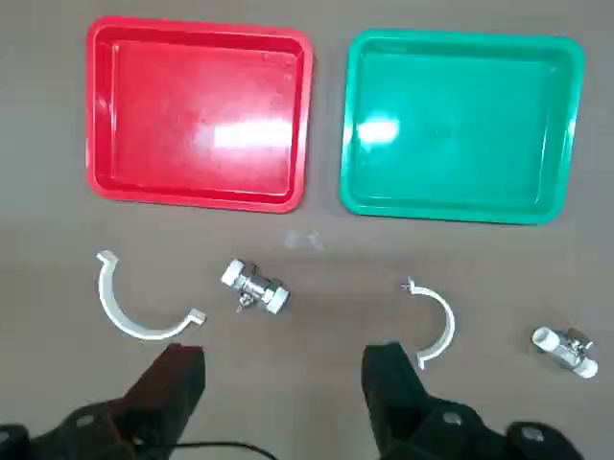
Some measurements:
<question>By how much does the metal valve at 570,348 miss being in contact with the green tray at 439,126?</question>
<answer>17.1 centimetres</answer>
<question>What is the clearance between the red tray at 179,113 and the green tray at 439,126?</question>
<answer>5.2 centimetres</answer>
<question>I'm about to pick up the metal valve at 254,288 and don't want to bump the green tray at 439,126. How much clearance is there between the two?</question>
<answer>15.7 centimetres</answer>
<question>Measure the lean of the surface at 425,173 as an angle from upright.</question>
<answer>89°</answer>
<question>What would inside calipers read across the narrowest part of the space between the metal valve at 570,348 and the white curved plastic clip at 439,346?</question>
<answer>12.7 centimetres</answer>
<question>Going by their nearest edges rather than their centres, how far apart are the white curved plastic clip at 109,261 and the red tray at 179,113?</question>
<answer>9.1 centimetres</answer>
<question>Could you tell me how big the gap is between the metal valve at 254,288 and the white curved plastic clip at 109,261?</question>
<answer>5.7 centimetres</answer>
